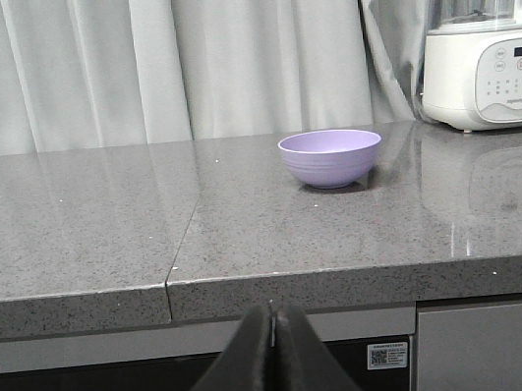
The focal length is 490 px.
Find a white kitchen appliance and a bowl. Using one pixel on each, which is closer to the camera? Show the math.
White kitchen appliance: at (494, 51), depth ≈ 78.7 cm
Bowl: at (328, 157), depth ≈ 59.3 cm
Compare the depths: 59.3 < 78.7
Closer to the camera: bowl
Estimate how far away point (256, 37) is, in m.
0.984
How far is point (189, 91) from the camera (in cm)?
102.1
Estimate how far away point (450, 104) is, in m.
0.866
